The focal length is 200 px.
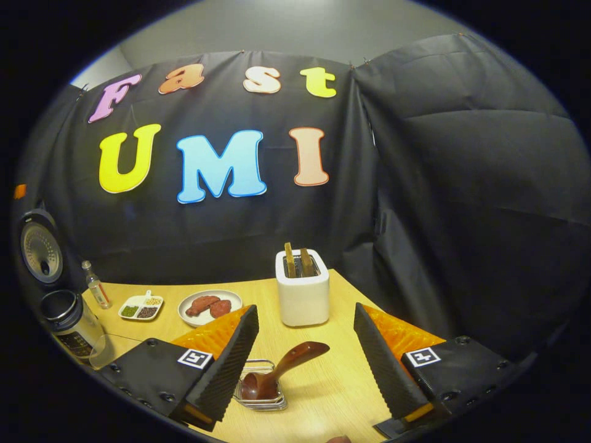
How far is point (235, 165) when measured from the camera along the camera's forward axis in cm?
73.8

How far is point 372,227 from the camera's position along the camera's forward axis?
882 millimetres

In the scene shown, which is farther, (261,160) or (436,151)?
(261,160)

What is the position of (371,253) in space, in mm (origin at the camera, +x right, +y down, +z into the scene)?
(360, 171, 876)

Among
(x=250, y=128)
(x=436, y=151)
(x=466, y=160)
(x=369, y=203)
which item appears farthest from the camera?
(x=369, y=203)

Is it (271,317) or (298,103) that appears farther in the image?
(298,103)

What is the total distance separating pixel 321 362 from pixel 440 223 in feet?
2.07

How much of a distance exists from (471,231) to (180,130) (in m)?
1.18

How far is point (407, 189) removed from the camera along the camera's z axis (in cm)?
70.6

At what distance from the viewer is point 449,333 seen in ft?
1.46

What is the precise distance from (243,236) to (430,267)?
0.77 metres

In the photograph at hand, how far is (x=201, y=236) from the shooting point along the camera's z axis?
2.389ft

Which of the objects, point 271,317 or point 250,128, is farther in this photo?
point 250,128

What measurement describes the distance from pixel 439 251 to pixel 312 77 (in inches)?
44.59

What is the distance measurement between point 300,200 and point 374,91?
76.9 centimetres

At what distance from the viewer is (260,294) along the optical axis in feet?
1.98

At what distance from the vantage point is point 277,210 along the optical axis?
0.81m

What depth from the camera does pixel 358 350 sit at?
1.036 feet

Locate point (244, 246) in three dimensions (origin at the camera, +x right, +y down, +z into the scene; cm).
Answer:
(-21.0, 11.6, 78.8)

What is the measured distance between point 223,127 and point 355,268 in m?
0.95

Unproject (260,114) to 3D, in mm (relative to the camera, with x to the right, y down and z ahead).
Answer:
(-160, -541, 745)

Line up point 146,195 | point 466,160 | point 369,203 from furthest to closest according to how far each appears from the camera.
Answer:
point 369,203
point 146,195
point 466,160

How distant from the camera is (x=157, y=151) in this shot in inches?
24.55
